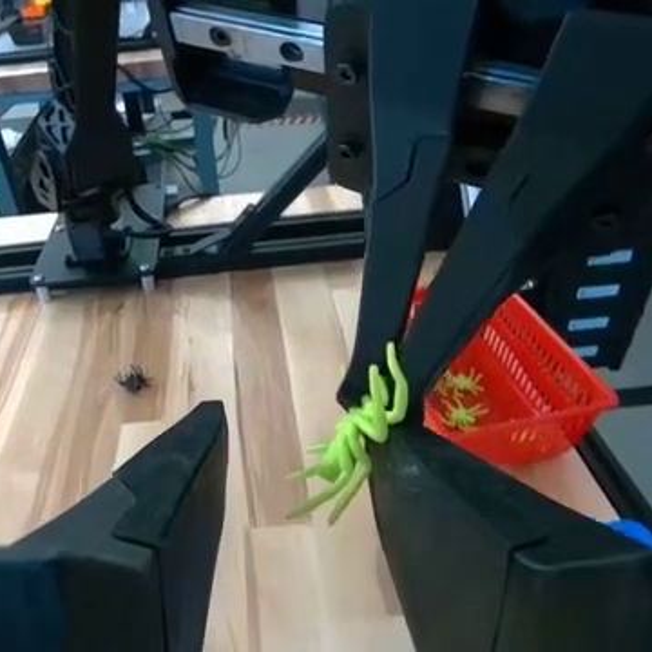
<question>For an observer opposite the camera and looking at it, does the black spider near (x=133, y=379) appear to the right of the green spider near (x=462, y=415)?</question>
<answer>Yes</answer>
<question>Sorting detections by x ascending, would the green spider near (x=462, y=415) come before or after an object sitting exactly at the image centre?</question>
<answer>After</answer>
